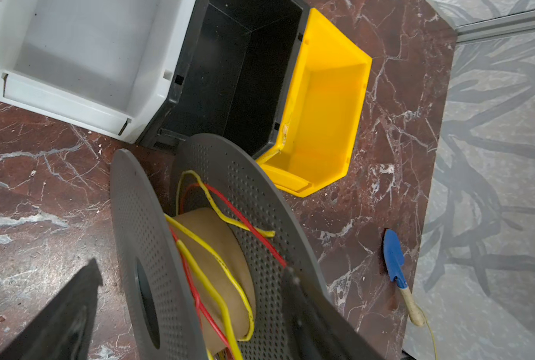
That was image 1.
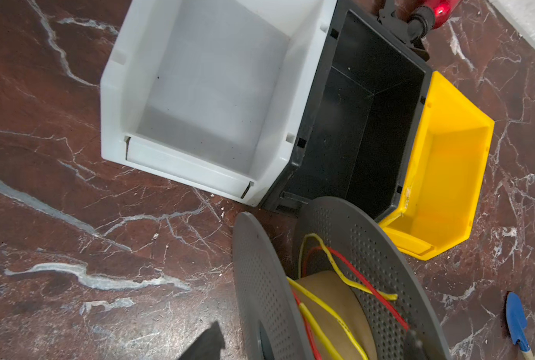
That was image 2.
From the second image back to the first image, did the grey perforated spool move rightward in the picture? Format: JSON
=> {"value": "no"}
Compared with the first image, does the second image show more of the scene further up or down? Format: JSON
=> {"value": "up"}
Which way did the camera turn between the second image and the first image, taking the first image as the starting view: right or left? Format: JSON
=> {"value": "left"}
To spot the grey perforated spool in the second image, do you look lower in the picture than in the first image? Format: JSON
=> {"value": "yes"}
